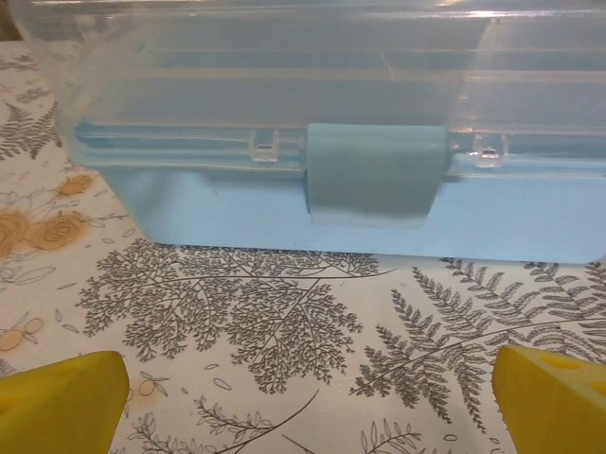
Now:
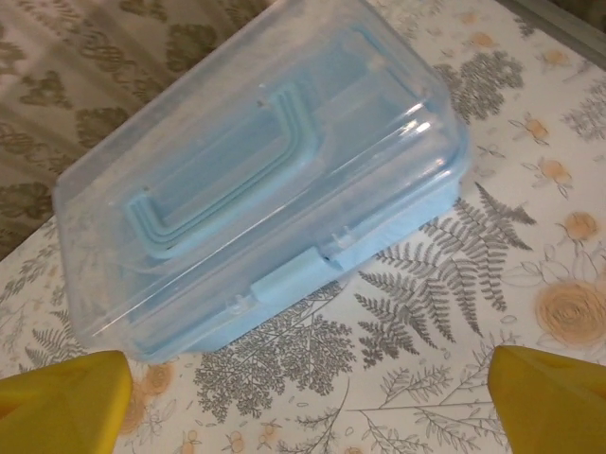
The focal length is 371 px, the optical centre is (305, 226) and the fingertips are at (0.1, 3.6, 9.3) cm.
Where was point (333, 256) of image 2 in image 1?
[445, 180]
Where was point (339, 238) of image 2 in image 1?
[482, 151]
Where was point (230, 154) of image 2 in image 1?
out of view
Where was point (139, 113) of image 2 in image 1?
out of view
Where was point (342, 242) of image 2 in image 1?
[482, 159]
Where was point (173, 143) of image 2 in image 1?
out of view
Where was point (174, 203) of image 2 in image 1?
out of view
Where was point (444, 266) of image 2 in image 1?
[544, 328]
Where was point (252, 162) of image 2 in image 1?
out of view
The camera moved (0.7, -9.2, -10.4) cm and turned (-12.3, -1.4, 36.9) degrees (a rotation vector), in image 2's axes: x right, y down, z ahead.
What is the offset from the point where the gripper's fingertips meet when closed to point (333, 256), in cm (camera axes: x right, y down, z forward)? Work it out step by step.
Same point in image 1: (445, 180)
Lens distortion: small
Corrected for the turn = (445, 180) rotated by (12.3, 1.4, -36.9) degrees = (379, 14)
Shift in y = 14 - 256 = -242 px
Pixels from centre = 14 - 226 = -212 px
Depth = (focal length * move down - pixels from centre * move ahead) / shift = (371 * (-9.2) - (-212) * (-10.4)) / (-242) = (-3413.2 - 2204.8) / (-242) = -5618 / (-242) = 23.2 cm
Right of the camera = (x - centre x) * depth / focal length = (333 - 305) * 23.2 / 371 = 1.8 cm
Down from the camera = (y - centre y) * depth / focal length = (256 - 226) * 23.2 / 371 = 1.9 cm
From the fingertips = (right, down, depth) - fingertips = (1.8, 1.9, 23.2) - (0.1, 3.6, 9.3) = (1.7, -1.7, 13.9) cm
Would closing now pinch that exact spot? no
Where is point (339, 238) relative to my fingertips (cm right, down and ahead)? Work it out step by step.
Same point in image 1: (482, 151)
Lens distortion: small
Corrected for the turn = (482, 151) rotated by (12.3, 1.4, -36.9) degrees = (395, -42)
Shift in y = -42 - 238 = -280 px
Pixels from centre = -42 - 226 = -268 px
Depth = (focal length * move down - pixels from centre * move ahead) / shift = (371 * (-9.2) - (-268) * (-10.4)) / (-280) = (-3413.2 - 2787.2) / (-280) = -6200.4 / (-280) = 22.1 cm
Right of the camera = (x - centre x) * depth / focal length = (339 - 305) * 22.1 / 371 = 2.0 cm
Down from the camera = (y - centre y) * depth / focal length = (238 - 226) * 22.1 / 371 = 0.7 cm
From the fingertips = (right, down, depth) - fingertips = (2.0, 0.7, 22.1) - (0.1, 3.6, 9.3) = (1.9, -2.9, 12.8) cm
Would closing now pinch that exact spot? no
